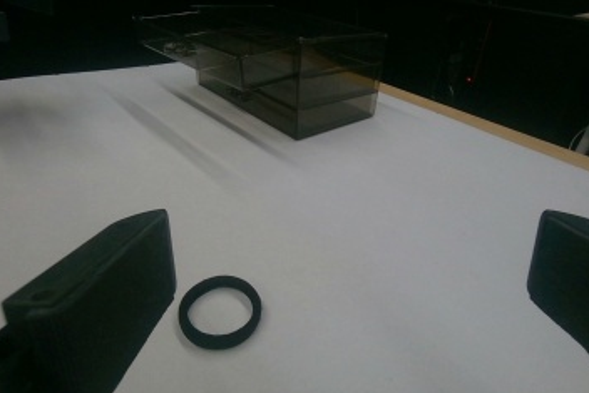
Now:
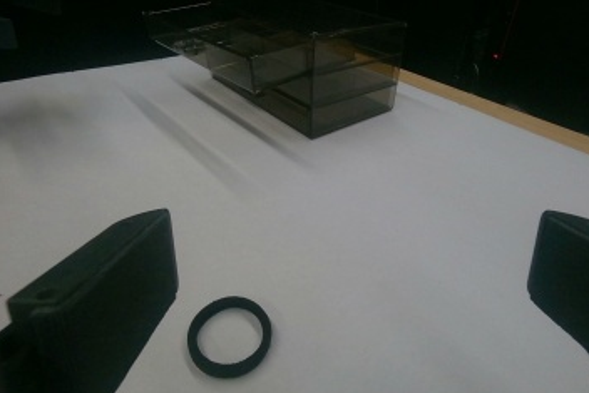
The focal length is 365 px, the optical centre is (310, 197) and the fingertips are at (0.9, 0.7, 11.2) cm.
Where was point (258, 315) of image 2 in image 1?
[248, 294]
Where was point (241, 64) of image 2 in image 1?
[231, 63]
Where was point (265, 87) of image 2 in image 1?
[253, 88]
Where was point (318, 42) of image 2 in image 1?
[304, 47]
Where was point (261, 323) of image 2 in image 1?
[251, 301]
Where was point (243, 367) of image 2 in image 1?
[233, 338]
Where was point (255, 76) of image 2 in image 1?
[244, 75]
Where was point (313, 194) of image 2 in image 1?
[300, 188]
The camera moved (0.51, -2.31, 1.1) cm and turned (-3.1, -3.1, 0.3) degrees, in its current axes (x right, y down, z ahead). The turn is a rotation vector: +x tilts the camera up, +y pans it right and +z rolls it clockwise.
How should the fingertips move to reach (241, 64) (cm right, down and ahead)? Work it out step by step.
Match in image 1: (231, 63)
Lens distortion: small
With the camera's turn undone = (231, 63) rotated by (3.1, 3.1, -0.3) degrees = (249, 42)
Parallax in y = 42 − 64 = -22 px
Pixels from centre = 42 − 197 = -155 px
Depth = (focal length × move down − pixels from centre × move ahead) ÷ parallax = (365 × (-2.31) − (-155) × 1.1) ÷ (-22) = (-843.15 − (-170.5)) ÷ (-22) = -672.65 ÷ (-22) = 30.6 cm
Right of the camera = (x − centre x) × depth ÷ focal length = (241 − 310) × 30.6 ÷ 365 = -5.8 cm
Down from the camera = (y − centre y) × depth ÷ focal length = (64 − 197) × 30.6 ÷ 365 = -11.2 cm
Offset = (right, down, depth) − fingertips = (-5.8, -11.2, 30.6) − (0.9, 0.7, 11.2) = (-6.7, -11.9, 19.4) cm
If I closed now, would that point be between the fingertips? no
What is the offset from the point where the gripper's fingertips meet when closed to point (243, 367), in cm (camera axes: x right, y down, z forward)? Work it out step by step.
Match in image 1: (233, 338)
Lens distortion: small
With the camera's turn undone = (233, 338) rotated by (3.1, 3.1, -0.3) degrees = (255, 315)
Parallax in y = 315 − 367 = -52 px
Pixels from centre = 315 − 197 = 118 px
Depth = (focal length × move down − pixels from centre × move ahead) ÷ parallax = (365 × (-2.31) − 118 × 1.1) ÷ (-52) = (-843.15 − 129.8) ÷ (-52) = -972.95 ÷ (-52) = 18.7 cm
Right of the camera = (x − centre x) × depth ÷ focal length = (243 − 310) × 18.7 ÷ 365 = -3.4 cm
Down from the camera = (y − centre y) × depth ÷ focal length = (367 − 197) × 18.7 ÷ 365 = 8.7 cm
Offset = (right, down, depth) − fingertips = (-3.4, 8.7, 18.7) − (0.9, 0.7, 11.2) = (-4.3, 8.0, 7.5) cm
If I closed now, would that point be between the fingertips? no
